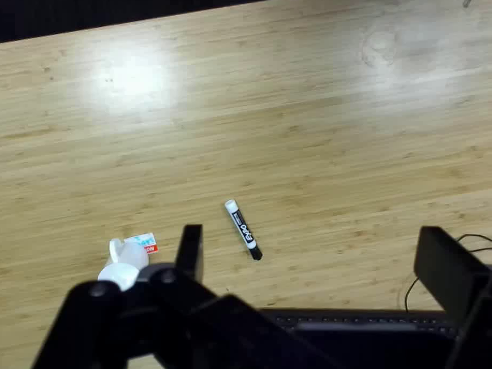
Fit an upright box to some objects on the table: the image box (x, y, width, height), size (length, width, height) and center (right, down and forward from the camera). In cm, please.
black dry-erase marker: [225, 199, 38, 62]; [11.4, 1.8, 3.3]; [-0.2, 7.6, 66.6] cm

